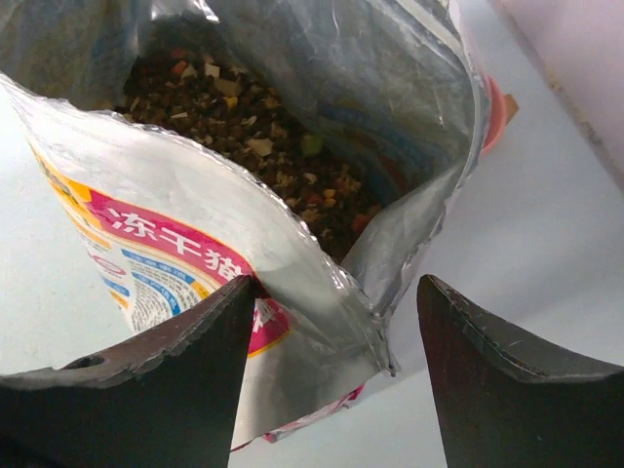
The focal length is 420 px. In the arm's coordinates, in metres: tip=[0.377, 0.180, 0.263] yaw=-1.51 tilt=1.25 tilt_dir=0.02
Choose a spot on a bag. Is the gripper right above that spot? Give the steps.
Bag: pixel (185, 224)
Spot straight below the gripper: (302, 352)
Error right in the image ~ -0.049 m
Error up in the image ~ 0.013 m
Image right, in the arm's axes = (cos(yaw), sin(yaw)) = (cos(-1.51), sin(-1.51)) = (0.061, -0.998)
Image up, in the arm's axes = (-sin(yaw), cos(yaw)) = (0.998, 0.061)
Move = error right * image right + error up * image up = -0.049 * (0.061, -0.998) + 0.013 * (0.998, 0.061) = (0.010, 0.050) m
Goal = tip + move = (0.377, 0.180) + (0.010, 0.050) = (0.387, 0.230) m
Length of the move = sqrt(0.010**2 + 0.050**2) = 0.051 m
Lined up (within 0.02 m)? 0.051 >= 0.02, so no
